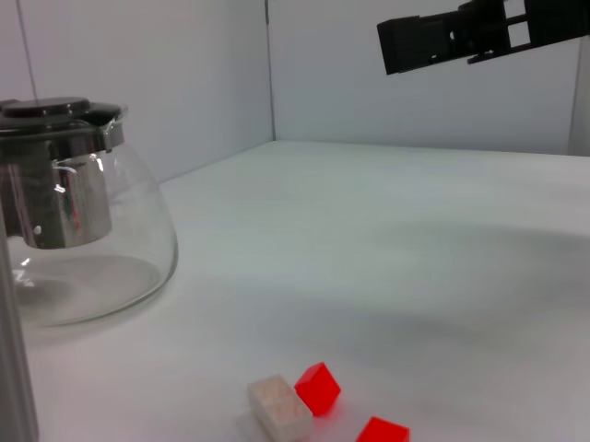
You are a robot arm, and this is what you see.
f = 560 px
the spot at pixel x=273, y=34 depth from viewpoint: 32 in
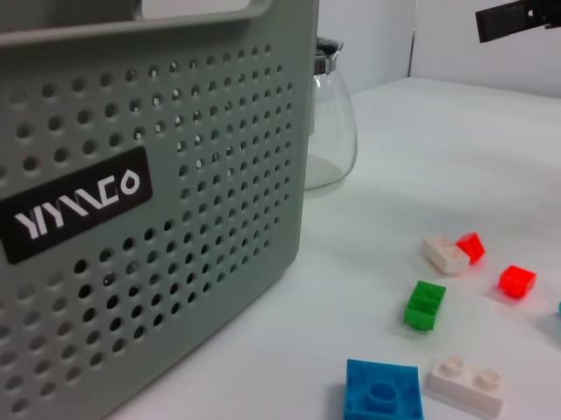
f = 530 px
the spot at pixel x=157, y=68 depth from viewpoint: 8 in
